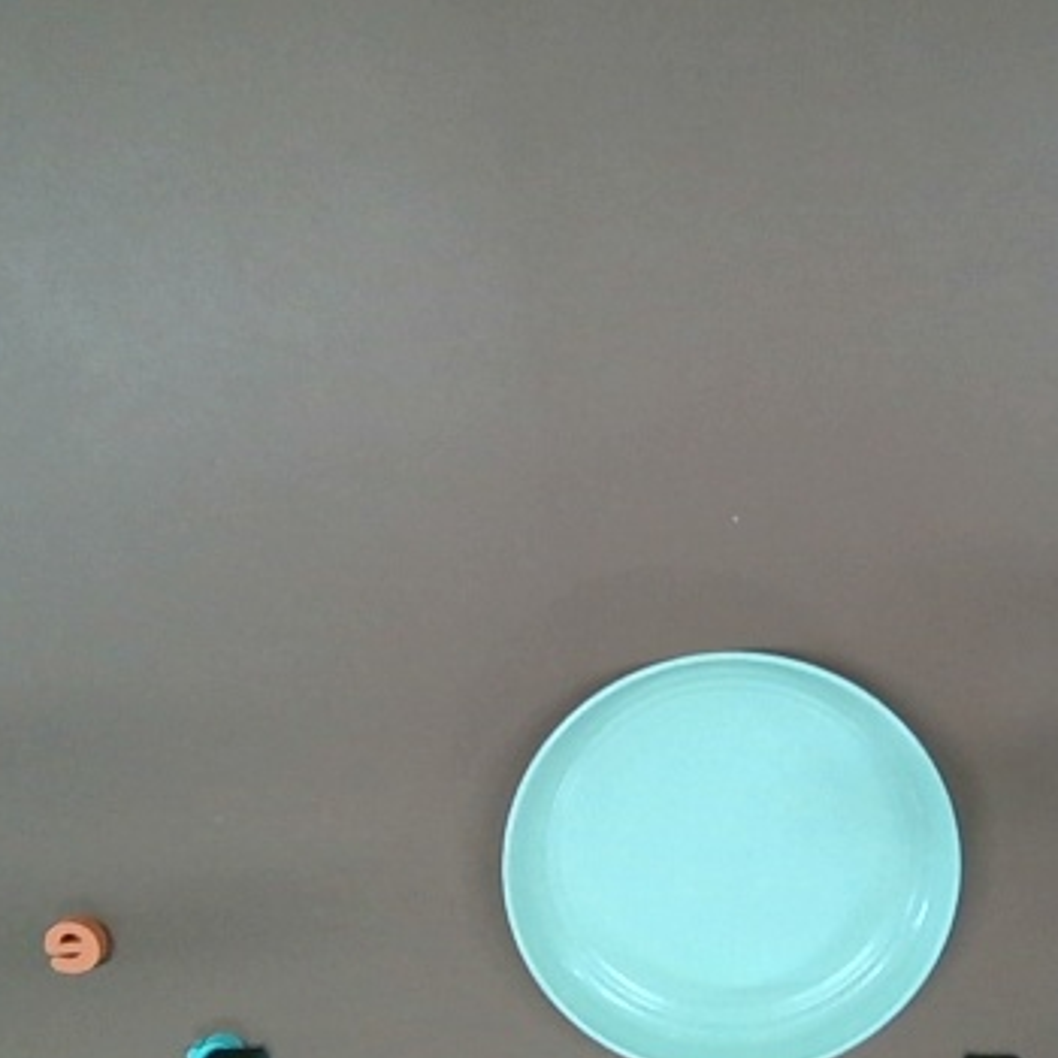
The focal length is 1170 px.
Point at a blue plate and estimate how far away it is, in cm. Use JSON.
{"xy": [736, 832], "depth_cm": 52.4}
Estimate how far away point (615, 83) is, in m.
0.46
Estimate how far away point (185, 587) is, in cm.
50.5
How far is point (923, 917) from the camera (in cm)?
51.8
